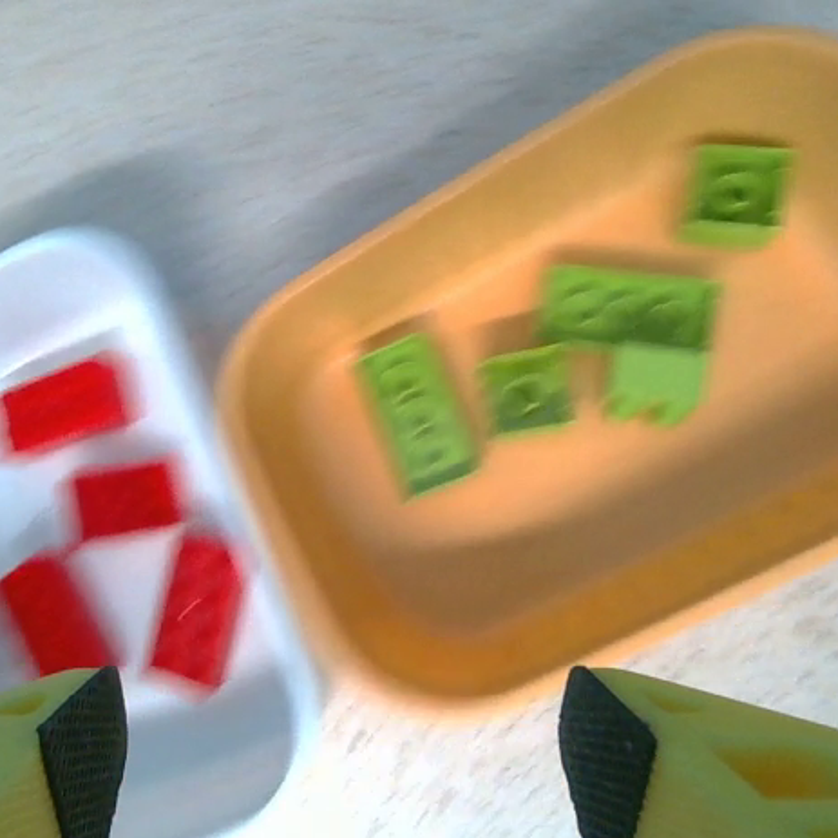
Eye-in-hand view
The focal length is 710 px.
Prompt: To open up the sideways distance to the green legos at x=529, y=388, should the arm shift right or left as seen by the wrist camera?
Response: left

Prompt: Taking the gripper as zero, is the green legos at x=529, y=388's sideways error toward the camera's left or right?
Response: right

